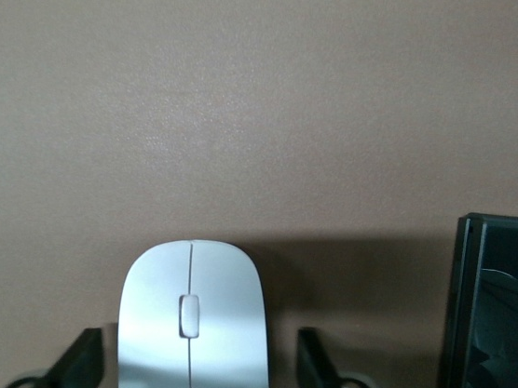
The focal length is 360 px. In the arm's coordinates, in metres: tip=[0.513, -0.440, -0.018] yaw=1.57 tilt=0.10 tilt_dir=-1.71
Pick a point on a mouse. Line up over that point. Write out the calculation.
Mouse: at (194, 335)
Where the gripper would land: (200, 341)
Error right in the image ≈ 0.002 m
Error up in the image ≈ 0.015 m
Image right, in the arm's axes = (cos(yaw), sin(yaw)) = (cos(1.57), sin(1.57)) = (0.001, 1.000)
Image up, in the arm's axes = (-sin(yaw), cos(yaw)) = (-1.000, 0.001)
Move = error right × image right + error up × image up = 0.002 × (0.001, 1.000) + 0.015 × (-1.000, 0.001) = (-0.015, 0.002) m
Target = tip + move = (0.513, -0.440) + (-0.015, 0.002) = (0.498, -0.438) m
Length of the move = √((-0.015)² + 0.002²) = 0.015 m
Lined up already (within 0.02 m)? 0.015 < 0.02, so yes
